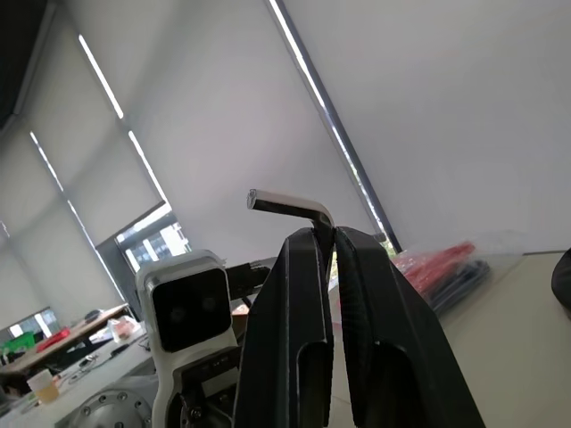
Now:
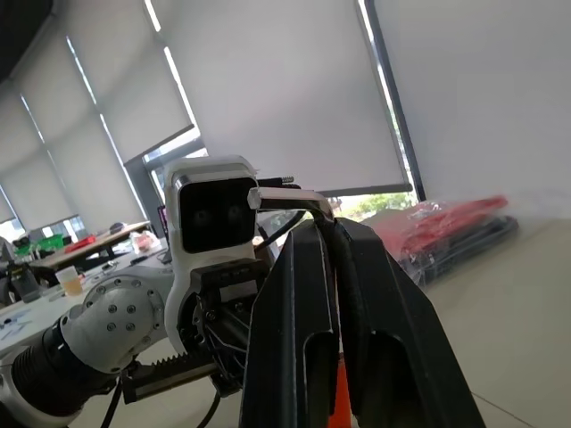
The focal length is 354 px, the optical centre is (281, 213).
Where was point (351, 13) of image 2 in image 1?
[301, 87]
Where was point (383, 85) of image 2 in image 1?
[341, 146]
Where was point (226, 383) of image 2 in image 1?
out of view
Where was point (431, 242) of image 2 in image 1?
hidden
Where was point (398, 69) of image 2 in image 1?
[352, 132]
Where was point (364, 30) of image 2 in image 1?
[314, 99]
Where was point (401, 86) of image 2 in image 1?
[357, 146]
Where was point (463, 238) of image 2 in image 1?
[441, 289]
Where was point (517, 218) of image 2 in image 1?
[487, 262]
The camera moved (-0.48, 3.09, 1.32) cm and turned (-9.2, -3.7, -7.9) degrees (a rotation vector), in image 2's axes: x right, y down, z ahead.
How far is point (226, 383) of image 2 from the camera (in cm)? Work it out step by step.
Match in image 1: out of view, so can't triangulate
Depth ~ 17.0 cm
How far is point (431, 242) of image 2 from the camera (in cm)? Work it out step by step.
Match in image 1: hidden, so can't triangulate
Depth ~ 53.9 cm
